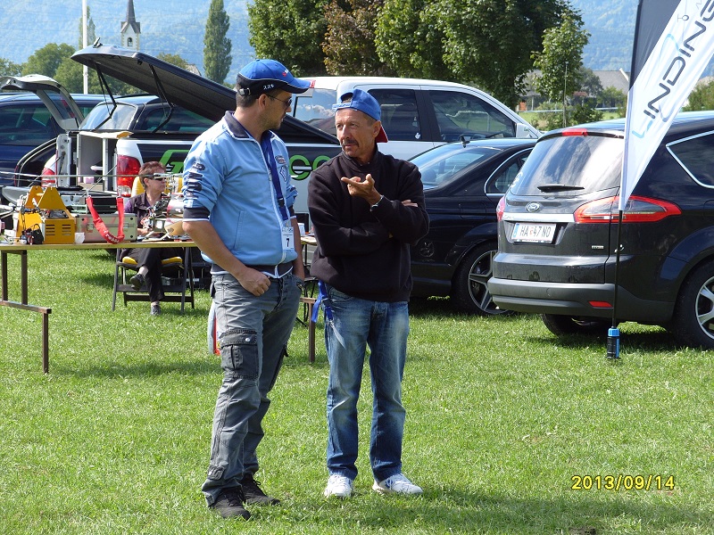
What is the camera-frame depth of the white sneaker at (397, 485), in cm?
1125.0
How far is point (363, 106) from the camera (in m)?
11.18
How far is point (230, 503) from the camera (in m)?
10.55
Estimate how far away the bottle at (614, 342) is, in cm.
1735.0
